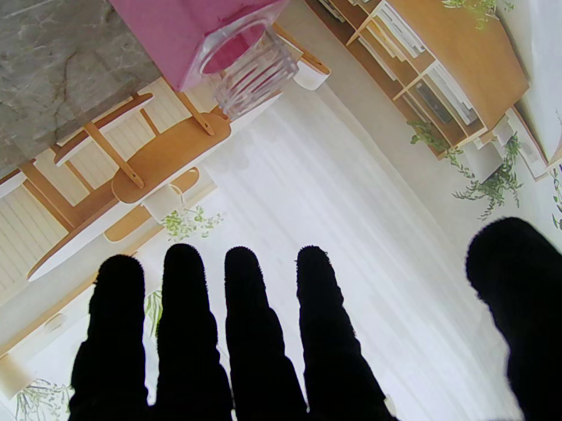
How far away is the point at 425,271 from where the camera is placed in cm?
46.3

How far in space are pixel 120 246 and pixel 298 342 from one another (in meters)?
0.267

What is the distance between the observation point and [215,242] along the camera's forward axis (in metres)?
0.423

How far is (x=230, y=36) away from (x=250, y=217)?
0.996 feet

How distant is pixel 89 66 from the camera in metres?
0.303

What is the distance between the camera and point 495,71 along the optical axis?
536 mm

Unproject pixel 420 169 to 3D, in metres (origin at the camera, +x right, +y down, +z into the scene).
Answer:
(0.209, -0.062, 0.480)

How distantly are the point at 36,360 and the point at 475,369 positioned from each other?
60.0 centimetres

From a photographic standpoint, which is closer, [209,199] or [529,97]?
[209,199]

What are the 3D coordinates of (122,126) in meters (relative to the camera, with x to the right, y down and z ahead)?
(-0.216, -0.114, 0.433)

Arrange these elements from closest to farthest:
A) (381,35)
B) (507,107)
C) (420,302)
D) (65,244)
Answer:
1. (65,244)
2. (420,302)
3. (381,35)
4. (507,107)

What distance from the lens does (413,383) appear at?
438 millimetres

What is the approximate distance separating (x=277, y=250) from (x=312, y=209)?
7.6 centimetres

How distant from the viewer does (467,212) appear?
49.4 cm

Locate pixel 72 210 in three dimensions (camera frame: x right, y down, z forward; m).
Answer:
(-0.272, 0.000, 0.415)

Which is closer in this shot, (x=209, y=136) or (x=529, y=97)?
(x=209, y=136)

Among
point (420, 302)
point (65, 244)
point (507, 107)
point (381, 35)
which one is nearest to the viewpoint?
point (65, 244)

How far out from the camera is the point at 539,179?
57.0 cm

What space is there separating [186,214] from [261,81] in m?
0.296

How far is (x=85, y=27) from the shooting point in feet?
0.822

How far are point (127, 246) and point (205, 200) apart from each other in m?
0.117

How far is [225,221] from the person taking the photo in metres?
0.428

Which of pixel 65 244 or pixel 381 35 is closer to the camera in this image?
pixel 65 244
